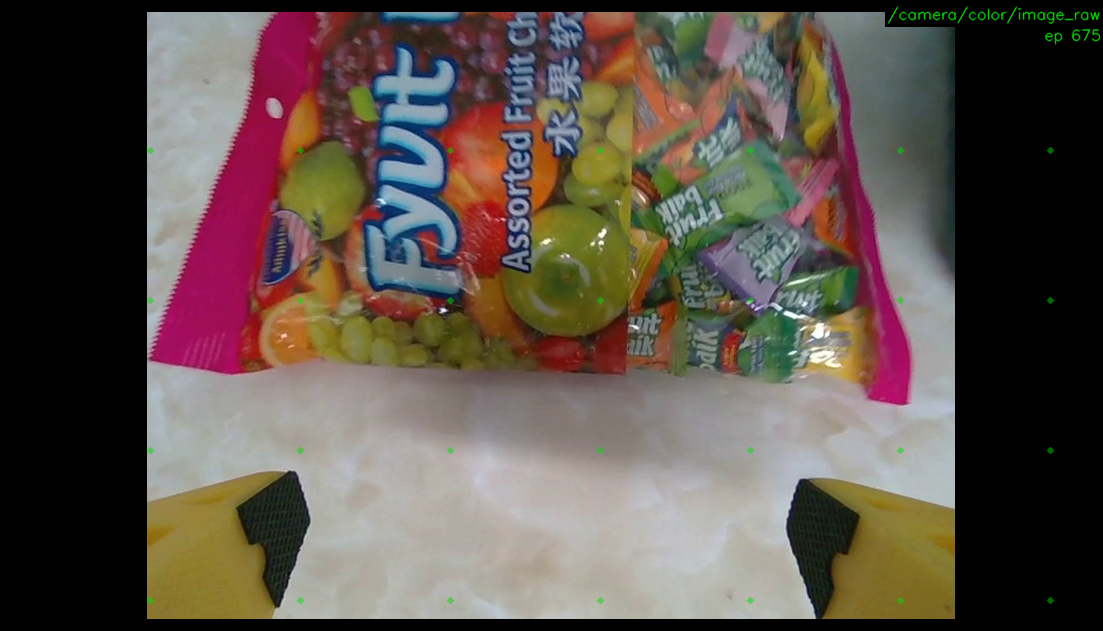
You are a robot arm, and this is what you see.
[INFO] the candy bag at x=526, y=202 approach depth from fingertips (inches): 3.6
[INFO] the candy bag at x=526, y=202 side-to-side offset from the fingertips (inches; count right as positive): -0.3
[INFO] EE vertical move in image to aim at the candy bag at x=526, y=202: up
